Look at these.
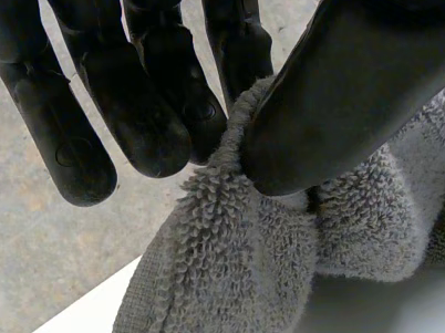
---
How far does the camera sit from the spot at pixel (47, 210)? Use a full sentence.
The scene depth at the spot at pixel (47, 210) is 22.8 inches.
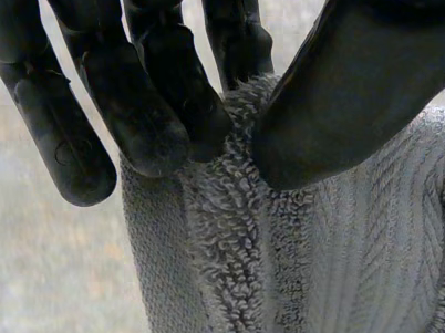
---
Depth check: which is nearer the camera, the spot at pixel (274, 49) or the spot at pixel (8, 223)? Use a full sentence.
In the comparison between the spot at pixel (274, 49) and the spot at pixel (8, 223), the closer to the camera is the spot at pixel (8, 223).
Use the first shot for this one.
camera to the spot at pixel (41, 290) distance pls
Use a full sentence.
Relative to the camera, the spot at pixel (41, 290) sits at a depth of 22.6 inches.
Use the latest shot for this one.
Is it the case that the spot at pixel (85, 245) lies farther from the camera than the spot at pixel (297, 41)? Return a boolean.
False
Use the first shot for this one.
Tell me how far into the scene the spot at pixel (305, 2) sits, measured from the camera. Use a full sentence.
The camera sees the spot at pixel (305, 2) at a depth of 28.0 inches.
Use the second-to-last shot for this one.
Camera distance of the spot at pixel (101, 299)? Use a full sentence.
Measured from the camera, the spot at pixel (101, 299) is 21.6 inches away.
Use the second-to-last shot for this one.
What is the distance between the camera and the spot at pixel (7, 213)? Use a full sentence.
From the lens, the spot at pixel (7, 213) is about 22.2 inches away.
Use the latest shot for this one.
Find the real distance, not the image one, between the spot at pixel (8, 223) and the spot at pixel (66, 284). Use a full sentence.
The spot at pixel (8, 223) and the spot at pixel (66, 284) sit about 4.6 inches from each other.
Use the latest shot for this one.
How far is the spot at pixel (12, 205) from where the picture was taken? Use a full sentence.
Seen from the camera, the spot at pixel (12, 205) lies at a depth of 23.4 inches.
